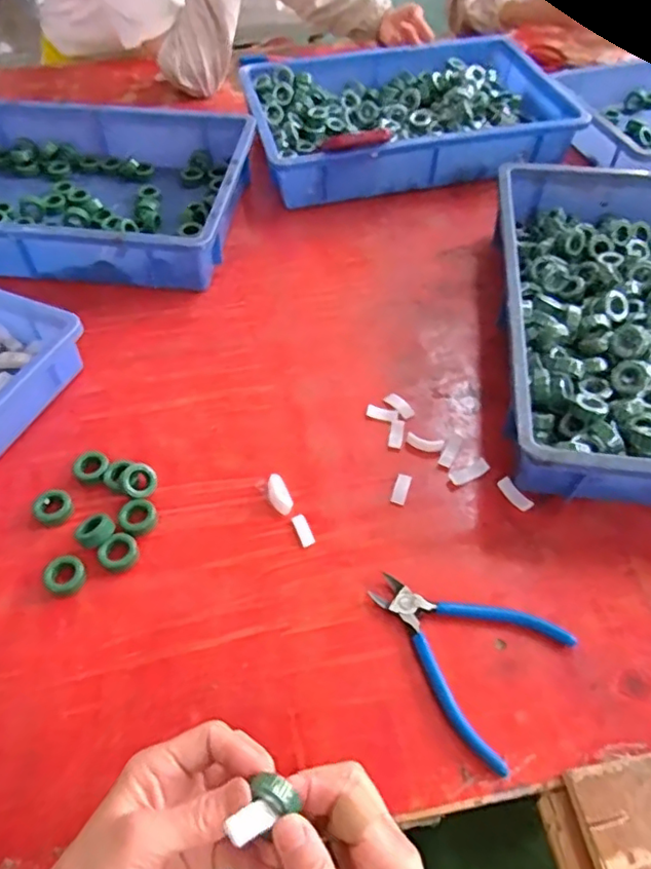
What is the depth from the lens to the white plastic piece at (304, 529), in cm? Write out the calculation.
Edges: (296, 514), (310, 546)
Physical span across the line of sight: about 3.0 cm
Span in pixels = sqrt((310 - 296)^2 + (546 - 514)^2) = 35 px
Focal length: about 600 px
Depth = focal length * physical span / span in pixels = 600 * 3.0 / 35 = 51.4 cm
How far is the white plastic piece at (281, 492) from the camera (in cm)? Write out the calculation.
Edges: (269, 475), (288, 515)
Physical span across the line of sight: about 3.9 cm
Span in pixels = sqrt((288 - 269)^2 + (515 - 475)^2) = 44 px
Depth = focal length * physical span / span in pixels = 600 * 3.9 / 44 = 53.2 cm
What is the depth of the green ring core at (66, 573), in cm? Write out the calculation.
Edges: (42, 575), (86, 575)
Physical span across the line of sight: about 3.5 cm
Span in pixels = 86 - 42 = 44 px
Depth = focal length * physical span / span in pixels = 600 * 3.5 / 44 = 47.7 cm
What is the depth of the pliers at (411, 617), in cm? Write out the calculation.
Edges: (384, 574), (507, 776)
Physical span across the line of sight: about 17.8 cm
Span in pixels = sqrt((507 - 384)^2 + (776 - 574)^2) = 237 px
Depth = focal length * physical span / span in pixels = 600 * 17.8 / 237 = 45.1 cm
